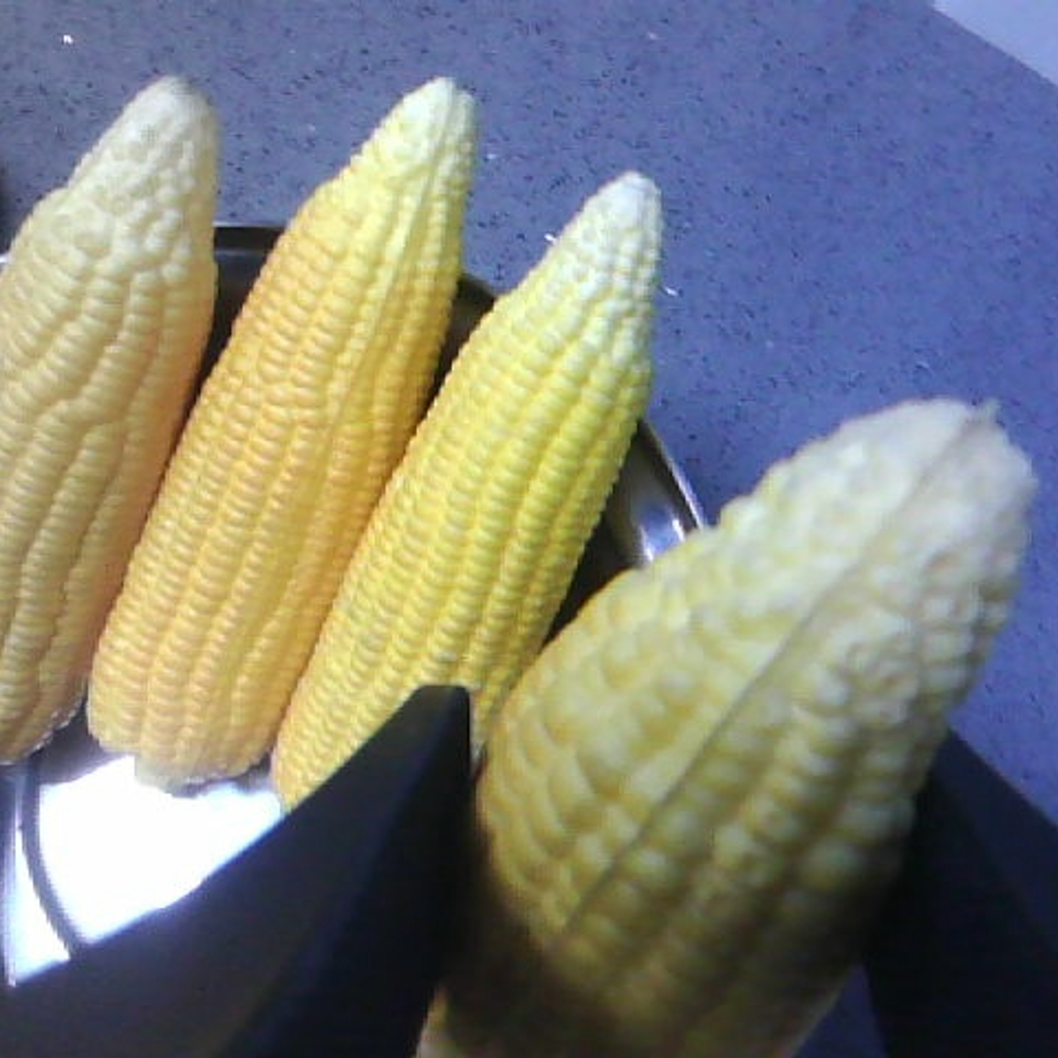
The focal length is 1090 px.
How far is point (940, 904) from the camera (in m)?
0.077
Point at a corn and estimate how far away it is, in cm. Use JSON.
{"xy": [311, 397], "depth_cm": 23.7}
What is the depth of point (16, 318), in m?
0.229
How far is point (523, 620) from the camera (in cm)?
24.2
